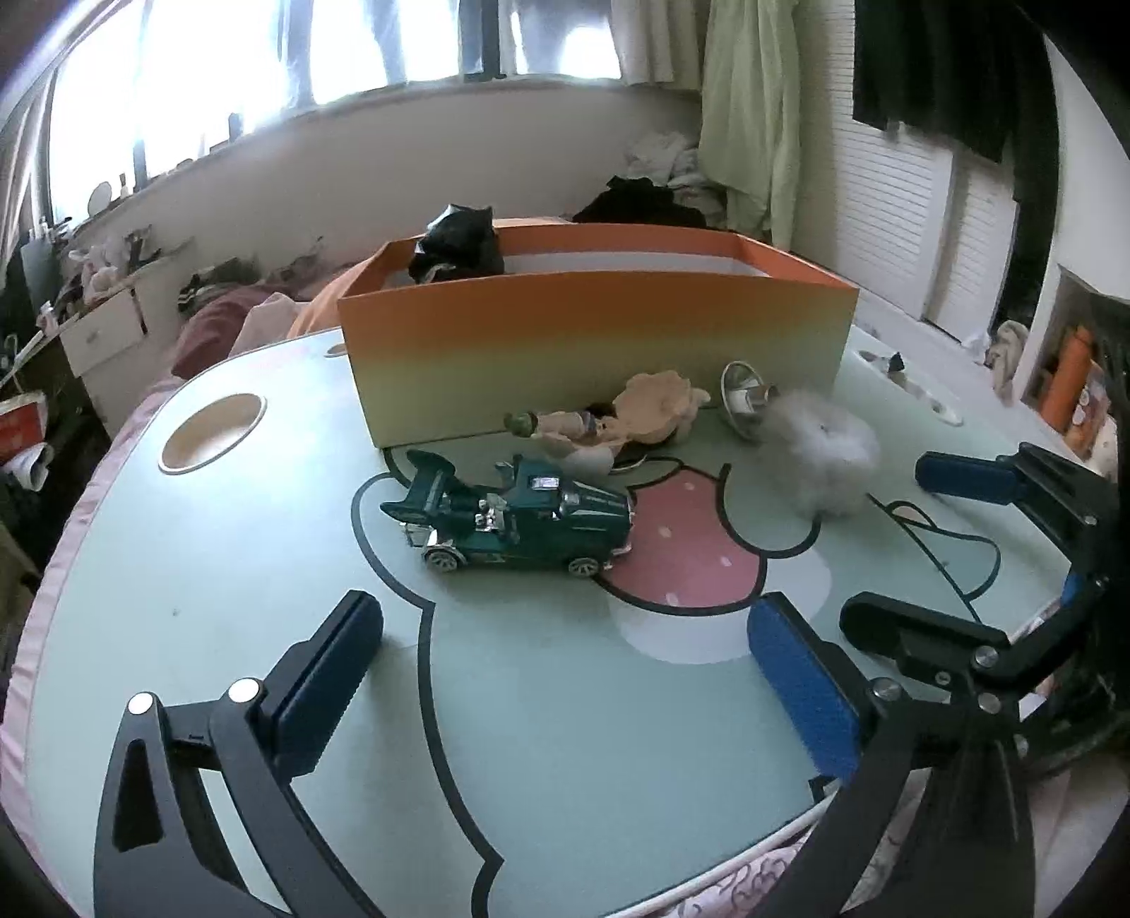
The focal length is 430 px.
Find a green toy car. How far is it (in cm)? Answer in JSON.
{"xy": [543, 517], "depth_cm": 11.9}
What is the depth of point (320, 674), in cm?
7.0
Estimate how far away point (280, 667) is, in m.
0.067
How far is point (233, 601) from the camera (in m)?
0.113
